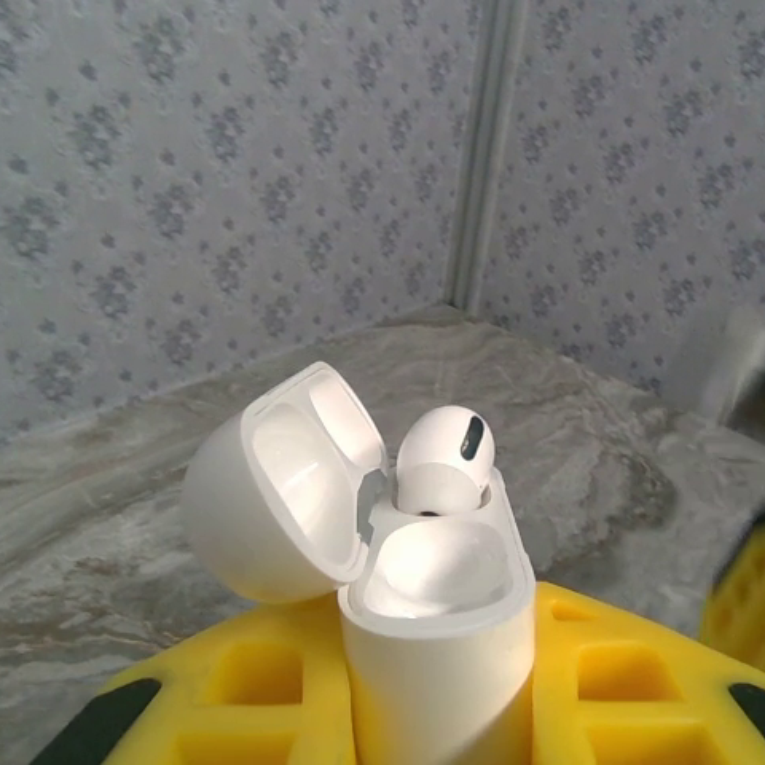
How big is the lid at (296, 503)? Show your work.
Real span ≈ 2.3 cm
Endpoints: (237, 415), (348, 582)
Apparent span = sqrt((348 - 237)^2 + (582 - 415)^2) = 201 px
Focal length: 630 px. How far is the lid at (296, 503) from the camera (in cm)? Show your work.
Depth = focal length * real span / apparent span = 630 * 2.3 / 201 = 7.2 cm
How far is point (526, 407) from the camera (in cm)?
65.7
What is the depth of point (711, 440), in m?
0.644
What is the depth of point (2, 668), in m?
0.335
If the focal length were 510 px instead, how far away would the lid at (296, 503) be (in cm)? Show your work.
Depth = focal length * real span / apparent span = 510 * 2.3 / 201 = 5.8 cm
